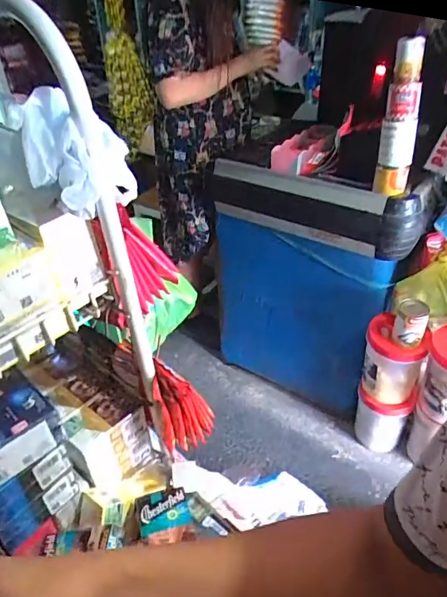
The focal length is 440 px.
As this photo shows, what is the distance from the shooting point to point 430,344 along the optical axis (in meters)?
1.194

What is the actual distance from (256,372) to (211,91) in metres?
1.034

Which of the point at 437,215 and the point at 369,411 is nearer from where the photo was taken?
the point at 437,215

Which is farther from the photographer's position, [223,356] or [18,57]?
[223,356]

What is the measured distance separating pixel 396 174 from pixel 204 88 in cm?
60.4

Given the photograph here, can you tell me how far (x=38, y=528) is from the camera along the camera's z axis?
489 millimetres

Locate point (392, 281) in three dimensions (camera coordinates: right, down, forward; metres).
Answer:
(0.469, -0.047, 1.227)

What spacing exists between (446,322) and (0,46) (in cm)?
112.3

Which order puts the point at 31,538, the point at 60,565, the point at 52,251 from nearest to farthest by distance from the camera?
the point at 60,565
the point at 52,251
the point at 31,538

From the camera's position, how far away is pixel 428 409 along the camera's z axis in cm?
125.1

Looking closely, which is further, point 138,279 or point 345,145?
point 345,145

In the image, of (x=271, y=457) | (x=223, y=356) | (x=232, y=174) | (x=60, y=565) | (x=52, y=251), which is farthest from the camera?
(x=223, y=356)

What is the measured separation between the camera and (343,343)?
156.8 centimetres

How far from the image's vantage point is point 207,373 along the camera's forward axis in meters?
1.747

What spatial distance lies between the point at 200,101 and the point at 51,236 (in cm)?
113.6

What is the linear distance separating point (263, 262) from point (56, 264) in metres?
1.130

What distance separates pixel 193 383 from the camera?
1692 millimetres

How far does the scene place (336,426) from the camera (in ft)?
5.083

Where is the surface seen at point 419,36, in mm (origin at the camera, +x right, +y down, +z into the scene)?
(385, -514, 867)

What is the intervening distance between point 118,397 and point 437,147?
0.923 m

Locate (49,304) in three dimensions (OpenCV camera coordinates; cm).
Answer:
(-15.2, 0.5, 38.5)

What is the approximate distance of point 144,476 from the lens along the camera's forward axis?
0.563m

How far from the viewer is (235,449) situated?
4.787ft
